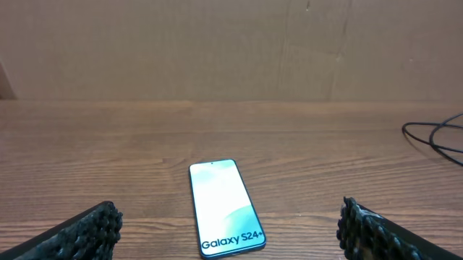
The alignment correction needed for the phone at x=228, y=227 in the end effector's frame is 0.1 inches left and 6.0 inches down.
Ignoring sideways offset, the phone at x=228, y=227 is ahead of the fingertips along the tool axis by 5.0 inches.
